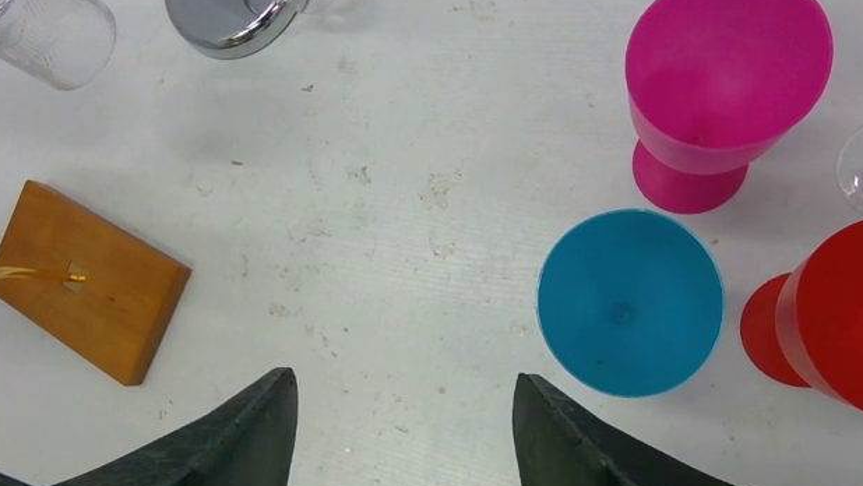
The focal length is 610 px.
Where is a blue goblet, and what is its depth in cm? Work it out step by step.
Position in the image: (630, 302)
Edge pixels: (629, 210), (629, 397)
Size in the image = 397 - 210 = 187 px
True size: about 8.5 cm
Depth = focal length * true size / size in the image = 610 * 8.5 / 187 = 27.7 cm
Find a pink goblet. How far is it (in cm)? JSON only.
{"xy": [728, 67], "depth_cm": 27.0}
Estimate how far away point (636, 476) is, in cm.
8.2
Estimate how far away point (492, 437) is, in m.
0.452
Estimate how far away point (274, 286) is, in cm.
52.1
